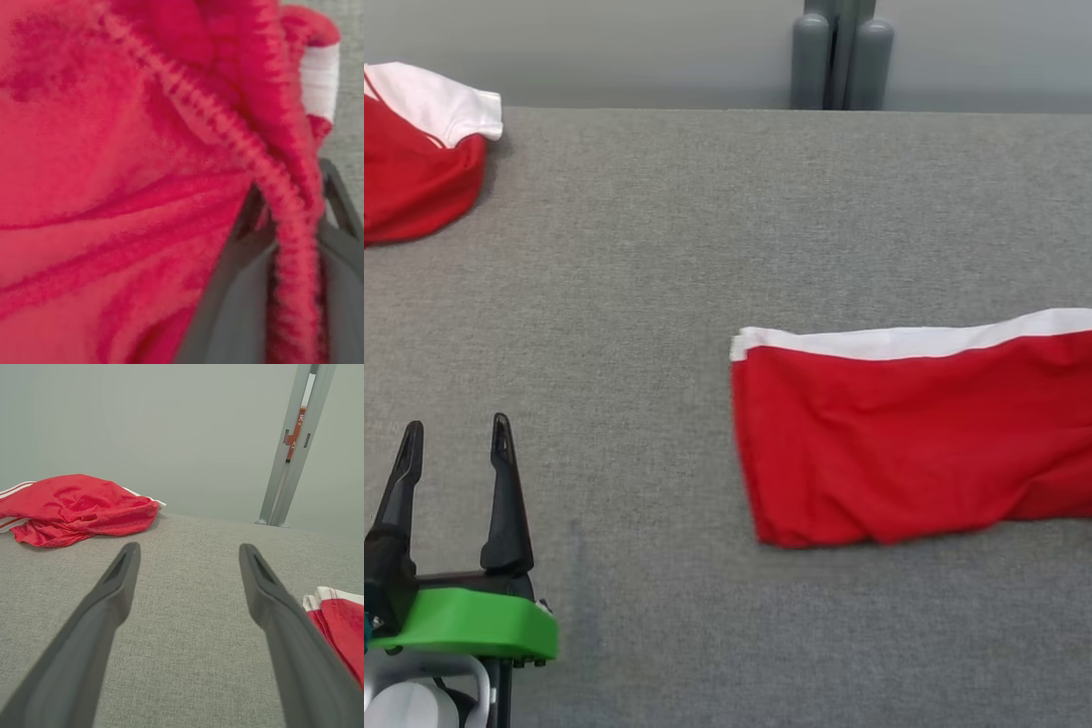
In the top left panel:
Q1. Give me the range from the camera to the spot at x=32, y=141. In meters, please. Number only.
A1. 0.159

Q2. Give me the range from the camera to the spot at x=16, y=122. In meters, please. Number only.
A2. 0.164

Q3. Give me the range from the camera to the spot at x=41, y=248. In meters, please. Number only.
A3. 0.151

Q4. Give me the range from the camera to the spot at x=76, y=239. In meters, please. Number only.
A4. 0.149

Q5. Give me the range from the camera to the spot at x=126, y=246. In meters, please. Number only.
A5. 0.144

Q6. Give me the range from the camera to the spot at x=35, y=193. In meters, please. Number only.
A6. 0.162

